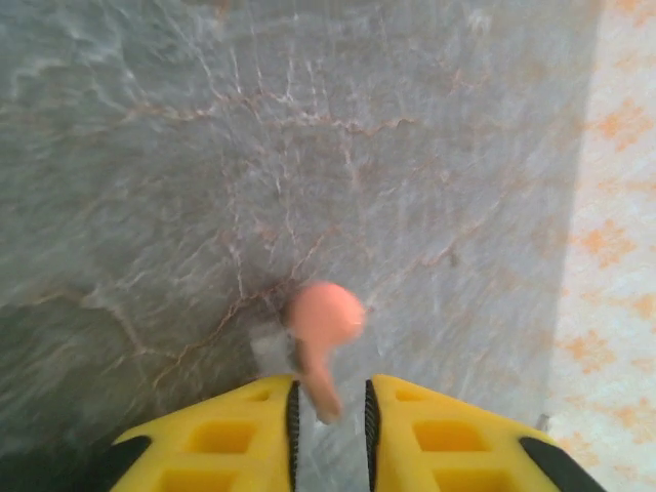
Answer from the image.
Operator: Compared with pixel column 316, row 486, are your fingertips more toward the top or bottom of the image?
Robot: top
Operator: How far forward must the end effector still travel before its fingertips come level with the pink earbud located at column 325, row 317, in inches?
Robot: 0.5
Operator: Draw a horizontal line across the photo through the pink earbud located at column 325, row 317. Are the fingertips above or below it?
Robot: below
